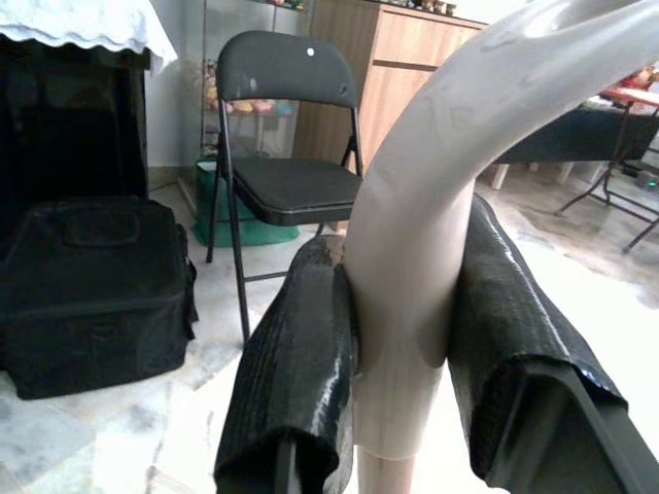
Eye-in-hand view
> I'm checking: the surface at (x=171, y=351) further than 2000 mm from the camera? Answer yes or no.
no
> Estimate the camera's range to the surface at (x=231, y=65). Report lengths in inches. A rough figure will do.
41
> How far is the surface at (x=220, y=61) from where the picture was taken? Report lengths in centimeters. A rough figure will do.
104
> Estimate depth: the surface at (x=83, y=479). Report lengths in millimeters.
764
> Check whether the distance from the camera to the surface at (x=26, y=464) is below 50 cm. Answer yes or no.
no
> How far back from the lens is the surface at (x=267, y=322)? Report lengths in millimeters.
65
